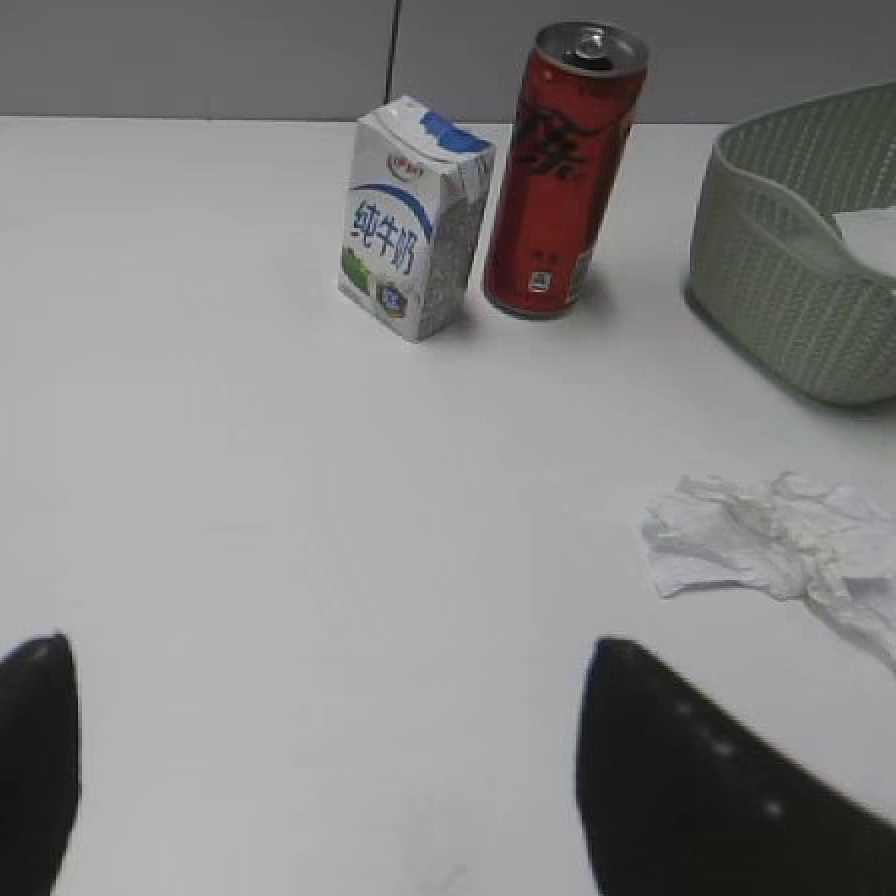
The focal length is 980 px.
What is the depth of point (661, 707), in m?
0.098
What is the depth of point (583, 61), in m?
0.435
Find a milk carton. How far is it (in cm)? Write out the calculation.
Location: (413, 217)
Endpoints: (388, 329), (432, 110)
Apparent size = √((432 - 388)² + (329 - 110)²) = 223 px
True size ≈ 11.1 cm
Depth = focal length · true size / apparent size = 980 · 11.1 / 223 = 48.8 cm
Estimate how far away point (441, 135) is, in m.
0.455
